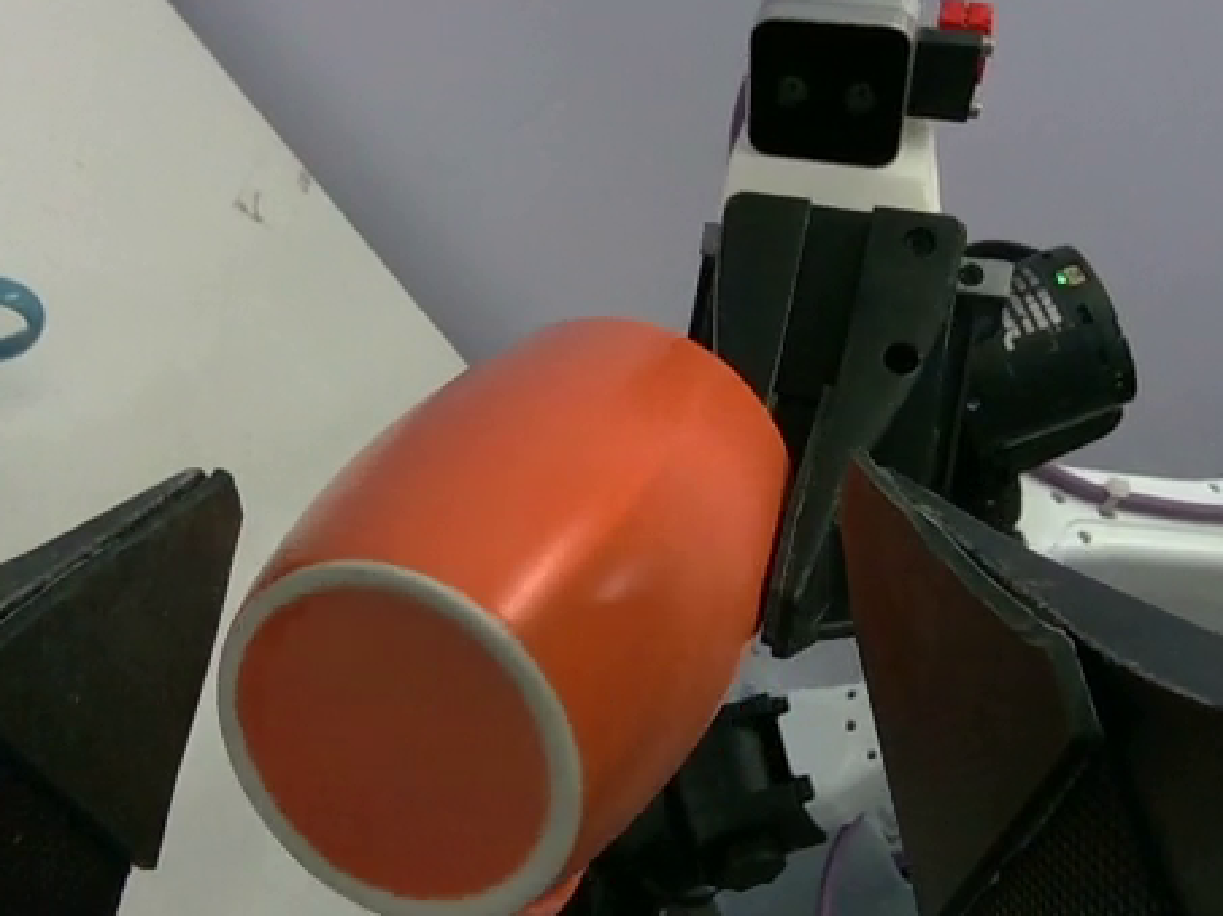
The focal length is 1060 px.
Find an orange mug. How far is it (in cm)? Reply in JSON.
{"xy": [487, 644], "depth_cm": 12.3}
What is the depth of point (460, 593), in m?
0.12
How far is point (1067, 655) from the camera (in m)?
0.08
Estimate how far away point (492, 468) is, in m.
0.14
